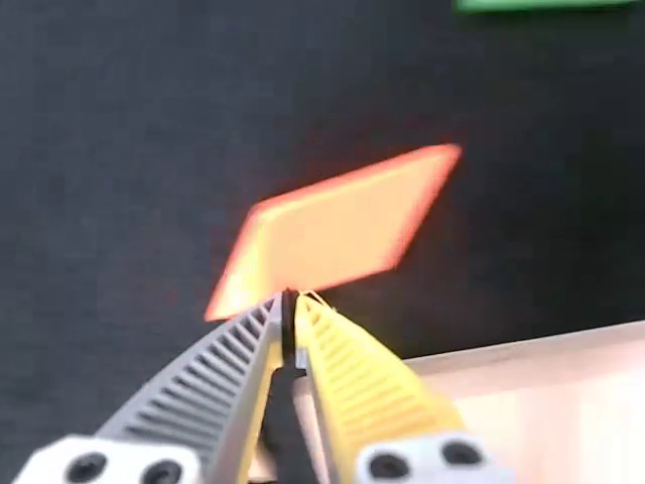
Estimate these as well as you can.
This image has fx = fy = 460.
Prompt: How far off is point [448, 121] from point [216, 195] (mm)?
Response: about 56 mm

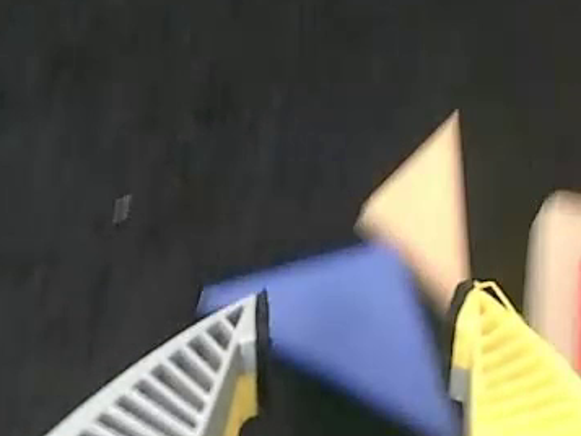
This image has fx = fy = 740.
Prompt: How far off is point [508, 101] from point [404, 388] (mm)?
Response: about 85 mm

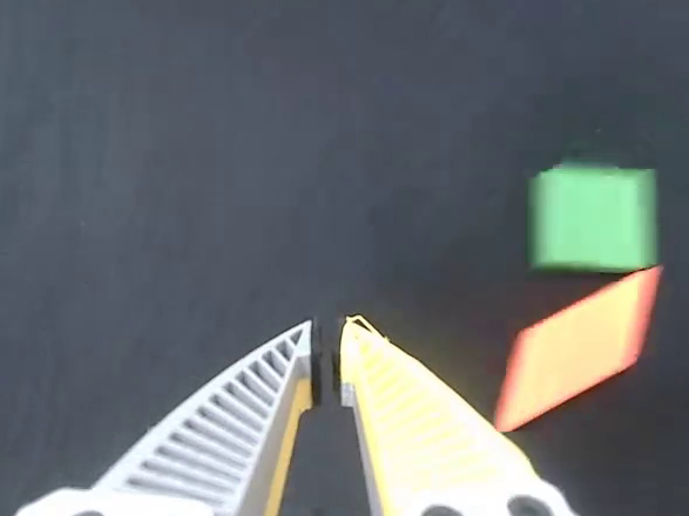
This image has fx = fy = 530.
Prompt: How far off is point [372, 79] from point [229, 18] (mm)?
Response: about 56 mm

